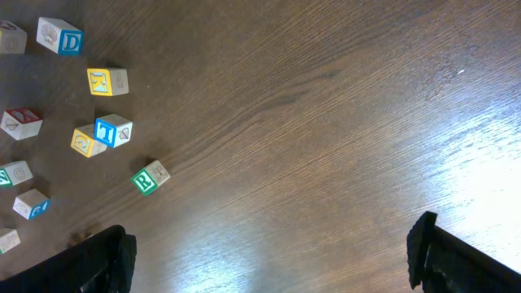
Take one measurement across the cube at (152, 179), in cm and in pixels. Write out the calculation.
Physical size ≈ 3.0 cm
Edge pixels: (144, 169), (158, 187)
Apparent size = √((158 - 144)² + (187 - 169)²) = 23 px
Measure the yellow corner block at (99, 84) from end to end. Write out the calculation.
Physical size ≈ 3.1 cm
Edge pixels: (98, 69), (101, 95)
Apparent size = √((101 - 98)² + (95 - 69)²) = 26 px
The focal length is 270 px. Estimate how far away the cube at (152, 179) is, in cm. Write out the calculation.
Depth = focal length × physical size / apparent size = 270 × 3.0 / 23 = 35.2 cm
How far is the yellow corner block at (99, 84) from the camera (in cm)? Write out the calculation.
Depth = focal length × physical size / apparent size = 270 × 3.1 / 26 = 32.2 cm
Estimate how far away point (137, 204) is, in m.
0.396
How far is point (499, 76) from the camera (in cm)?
24.5
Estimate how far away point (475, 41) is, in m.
0.241
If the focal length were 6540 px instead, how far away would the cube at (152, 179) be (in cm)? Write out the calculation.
Depth = focal length × physical size / apparent size = 6540 × 3.0 / 23 = 853.0 cm
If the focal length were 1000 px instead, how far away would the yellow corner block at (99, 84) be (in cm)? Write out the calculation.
Depth = focal length × physical size / apparent size = 1000 × 3.1 / 26 = 119.2 cm
